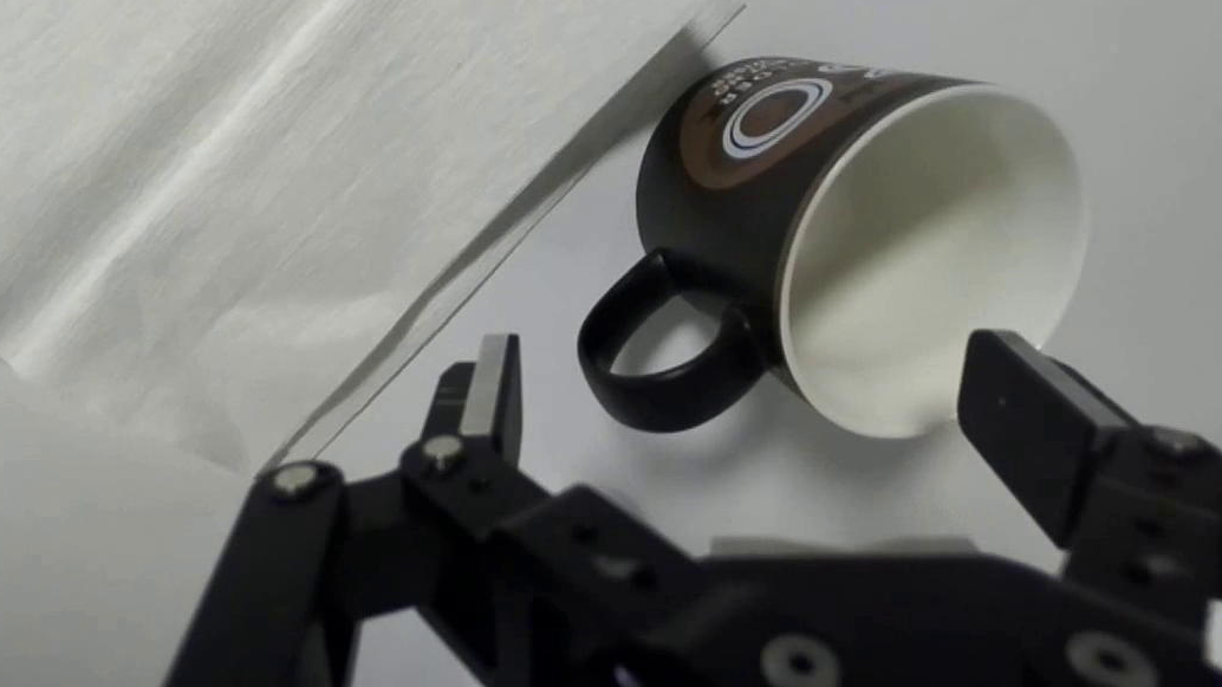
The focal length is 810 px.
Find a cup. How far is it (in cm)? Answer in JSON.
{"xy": [859, 192], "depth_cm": 25.5}
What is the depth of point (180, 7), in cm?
20.1
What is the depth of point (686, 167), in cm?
23.0
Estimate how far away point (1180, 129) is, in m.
0.336
